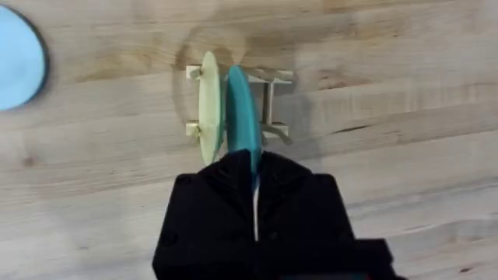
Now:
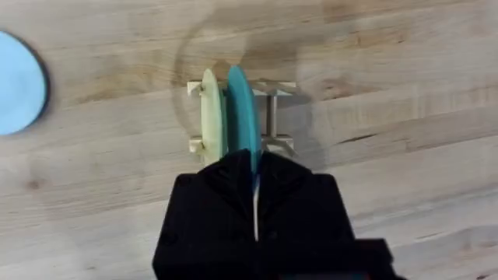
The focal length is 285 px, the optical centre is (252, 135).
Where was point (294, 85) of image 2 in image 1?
[291, 73]
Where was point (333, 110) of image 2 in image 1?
[328, 100]
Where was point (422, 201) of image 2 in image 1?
[412, 194]
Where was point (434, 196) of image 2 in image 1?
[423, 189]
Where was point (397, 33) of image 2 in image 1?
[393, 27]
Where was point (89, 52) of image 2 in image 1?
[89, 31]
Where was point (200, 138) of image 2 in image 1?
[197, 121]
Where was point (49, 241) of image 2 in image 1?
[42, 219]
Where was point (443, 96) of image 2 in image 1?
[435, 91]
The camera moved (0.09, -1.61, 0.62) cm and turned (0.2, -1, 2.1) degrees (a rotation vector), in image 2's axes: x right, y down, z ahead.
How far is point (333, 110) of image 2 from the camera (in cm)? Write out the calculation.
Same point in image 1: (328, 100)
Lens distortion: small
With the camera's turn undone = (328, 100) rotated by (-0.2, 1, -2.1) degrees = (332, 98)
Disparity in y = 98 − 110 = -12 px
Pixels from centre = 98 − 135 = -37 px
Depth = (focal length × move down − pixels from centre × move ahead) / disparity = (285 × (-1.61) − (-37) × 0.62) / (-12) = (-458.85 − (-22.94)) / (-12) = -435.91 / (-12) = 36.3 cm
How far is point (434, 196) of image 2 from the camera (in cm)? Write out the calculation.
Same point in image 1: (423, 189)
Lens distortion: small
With the camera's turn undone = (423, 189) rotated by (-0.2, 1, -2.1) degrees = (432, 184)
Disparity in y = 184 − 196 = -12 px
Pixels from centre = 184 − 135 = 49 px
Depth = (focal length × move down − pixels from centre × move ahead) / disparity = (285 × (-1.61) − 49 × 0.62) / (-12) = (-458.85 − 30.38) / (-12) = -489.23 / (-12) = 40.8 cm
